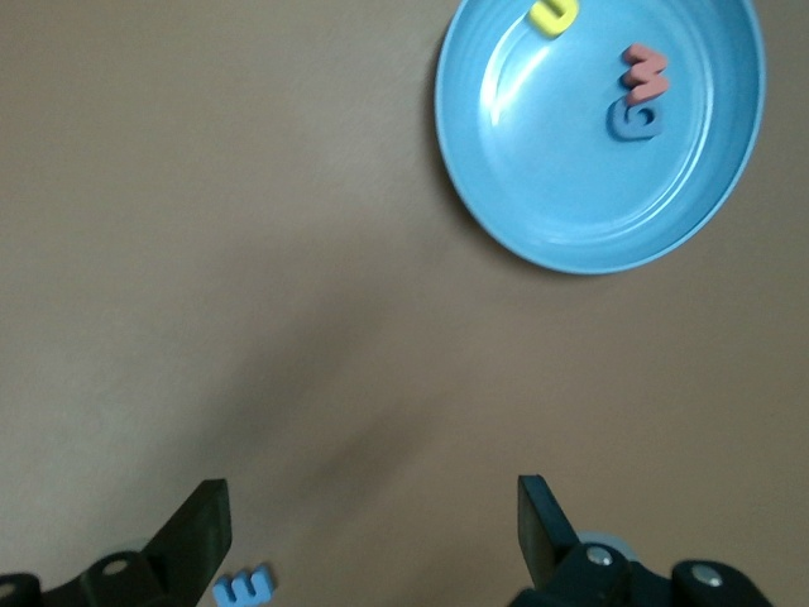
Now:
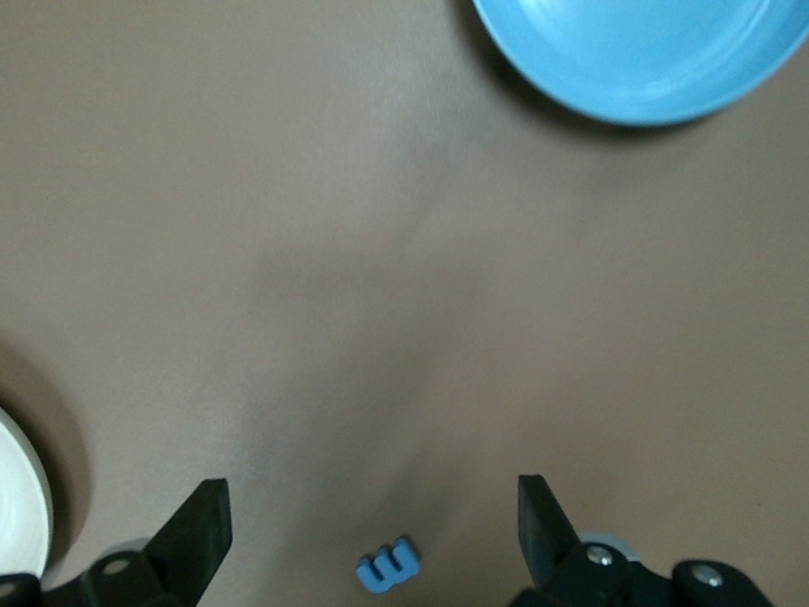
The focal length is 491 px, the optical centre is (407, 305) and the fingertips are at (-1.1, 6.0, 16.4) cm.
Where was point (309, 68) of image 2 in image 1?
[285, 137]
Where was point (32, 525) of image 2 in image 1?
out of view
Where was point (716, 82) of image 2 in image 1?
[606, 253]
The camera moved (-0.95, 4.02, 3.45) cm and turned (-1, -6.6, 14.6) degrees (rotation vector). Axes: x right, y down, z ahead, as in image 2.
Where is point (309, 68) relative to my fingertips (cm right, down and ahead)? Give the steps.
Same point in image 1: (285, 137)
Lens distortion: small
Corrected for the turn = (285, 137) rotated by (1, 6.6, -14.6) degrees = (304, 160)
Shift in y = 160 - 68 = 92 px
Pixels from centre = 160 - 305 = -145 px
Depth = (focal length * move down - pixels from centre * move ahead) / shift = (491 * 4.02 - (-145) * 3.45) / 92 = (1973.82 - (-500.25)) / 92 = 2474.07 / 92 = 26.9 cm
Right of the camera = (x - centre x) * depth / focal length = (309 - 407) * 26.9 / 491 = -5.4 cm
Down from the camera = (y - centre y) * depth / focal length = (68 - 305) * 26.9 / 491 = -13.0 cm
Offset = (right, down, depth) - fingertips = (-5.4, -13.0, 26.9) - (-1.1, 6.0, 16.4) = (-4.3, -19.0, 10.5) cm
Would the fingertips close on that exact spot? no
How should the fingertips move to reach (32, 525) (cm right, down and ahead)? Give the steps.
Same point in image 1: out of view, so can't triangulate
Estimated depth ≈ 28.6 cm
Right of the camera ≈ -22.1 cm
Down from the camera ≈ 13.0 cm
Offset = (right, down, depth) - fingertips = (-22.1, 13.0, 28.6) - (-1.1, 6.0, 16.4) = (-21.0, 7.0, 12.2) cm
Would the fingertips close on that exact spot? no
